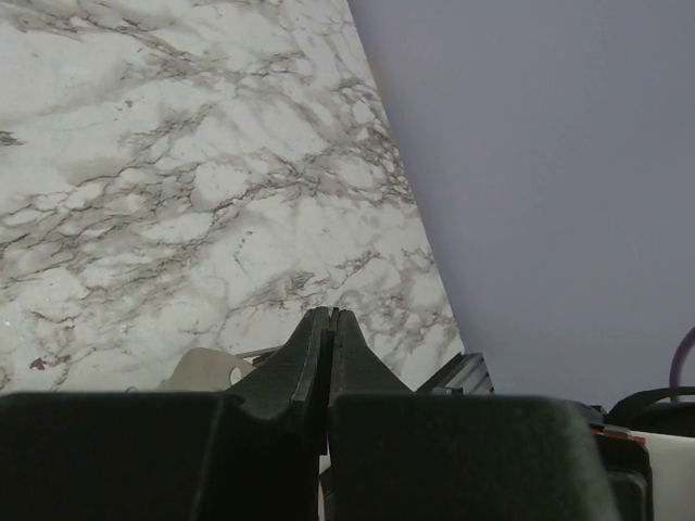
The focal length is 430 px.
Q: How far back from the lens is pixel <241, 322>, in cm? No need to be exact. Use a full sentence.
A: The distance from the camera to pixel <241, 322> is 43 centimetres.
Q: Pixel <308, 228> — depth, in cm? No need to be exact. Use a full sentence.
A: The distance between the lens and pixel <308, 228> is 54 centimetres.
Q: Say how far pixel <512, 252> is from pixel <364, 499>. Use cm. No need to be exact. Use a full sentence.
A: The straight-line distance between pixel <512, 252> and pixel <364, 499> is 73 centimetres.
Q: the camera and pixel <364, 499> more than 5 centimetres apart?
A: Nope.
